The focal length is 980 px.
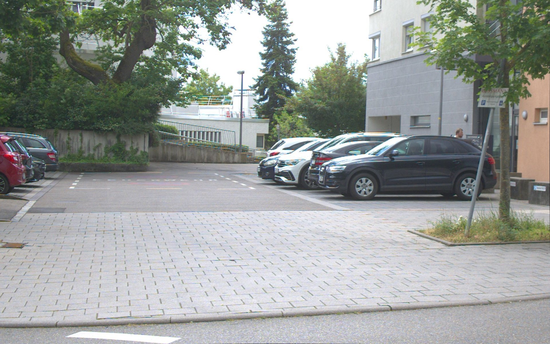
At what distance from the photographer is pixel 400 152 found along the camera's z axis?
2348 cm

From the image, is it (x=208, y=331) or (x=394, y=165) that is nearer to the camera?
(x=208, y=331)

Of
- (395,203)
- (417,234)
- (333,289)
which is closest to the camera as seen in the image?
(333,289)

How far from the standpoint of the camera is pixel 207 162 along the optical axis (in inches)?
1822

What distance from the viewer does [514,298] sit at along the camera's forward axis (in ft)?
31.5

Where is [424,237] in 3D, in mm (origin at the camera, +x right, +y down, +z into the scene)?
(2303, 1044, 14987)

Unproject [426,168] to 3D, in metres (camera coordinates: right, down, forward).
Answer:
(3.67, 0.00, 23.54)

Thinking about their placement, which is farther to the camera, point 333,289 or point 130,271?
point 130,271

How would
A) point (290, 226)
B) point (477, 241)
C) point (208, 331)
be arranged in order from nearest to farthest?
1. point (208, 331)
2. point (477, 241)
3. point (290, 226)

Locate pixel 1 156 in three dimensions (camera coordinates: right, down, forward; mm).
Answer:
(-6172, -266, 22286)

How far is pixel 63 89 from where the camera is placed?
39.1m

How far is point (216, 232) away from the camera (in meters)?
16.0

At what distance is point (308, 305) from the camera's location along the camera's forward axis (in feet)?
30.8

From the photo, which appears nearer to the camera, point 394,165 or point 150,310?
point 150,310

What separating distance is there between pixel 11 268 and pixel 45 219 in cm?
565

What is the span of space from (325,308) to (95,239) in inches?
279

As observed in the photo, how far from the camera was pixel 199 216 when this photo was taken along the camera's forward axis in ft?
61.7

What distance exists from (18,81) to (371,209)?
24.6m

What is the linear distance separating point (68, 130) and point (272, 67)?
111ft

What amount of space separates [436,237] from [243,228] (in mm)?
3492

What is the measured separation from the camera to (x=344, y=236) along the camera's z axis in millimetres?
15172

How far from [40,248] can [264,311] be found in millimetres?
6084

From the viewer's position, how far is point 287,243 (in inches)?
570
